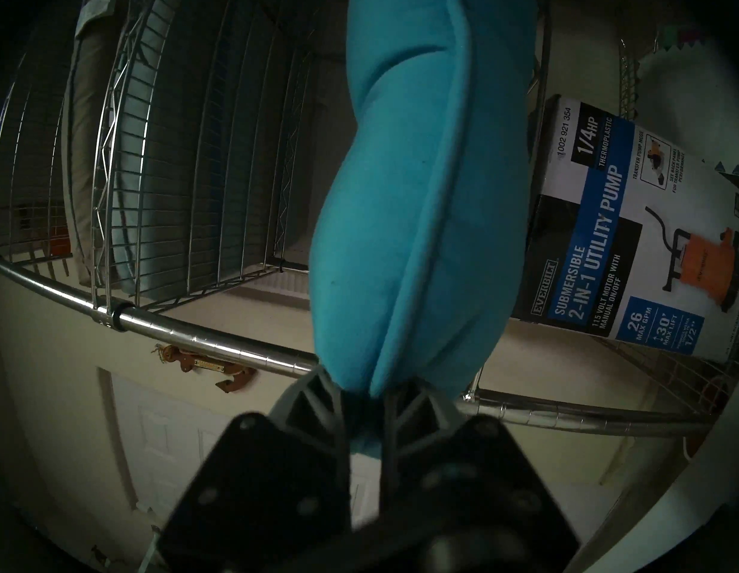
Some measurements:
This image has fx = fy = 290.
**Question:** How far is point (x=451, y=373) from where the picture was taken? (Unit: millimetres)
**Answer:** 122

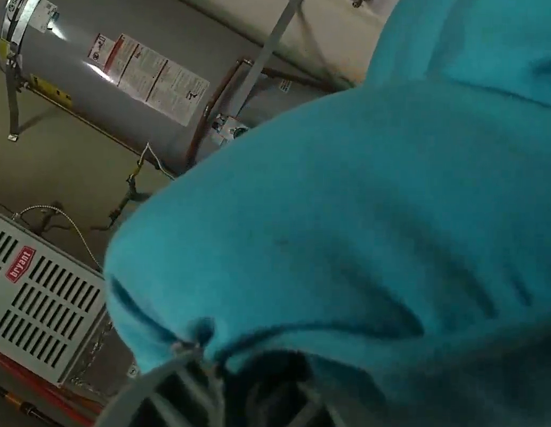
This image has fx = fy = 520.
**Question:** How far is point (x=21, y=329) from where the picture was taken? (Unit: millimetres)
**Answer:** 1475

